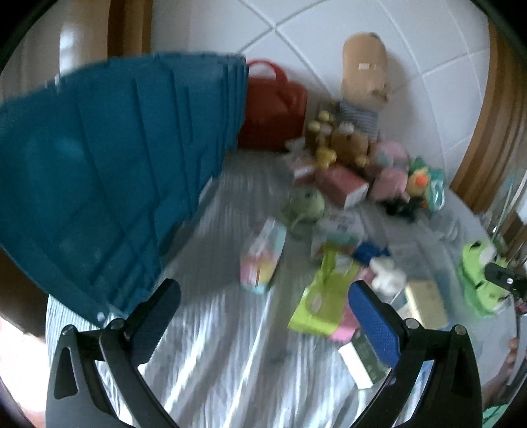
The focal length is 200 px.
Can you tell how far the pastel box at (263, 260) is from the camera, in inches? 9.6 in from the camera.
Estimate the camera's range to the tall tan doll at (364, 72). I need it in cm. About 40.3 cm.
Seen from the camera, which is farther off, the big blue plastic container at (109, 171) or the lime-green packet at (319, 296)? It would be the lime-green packet.
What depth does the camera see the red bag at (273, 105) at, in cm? Close to 50.8 cm.
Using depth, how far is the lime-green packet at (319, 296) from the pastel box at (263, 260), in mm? About 92 mm.
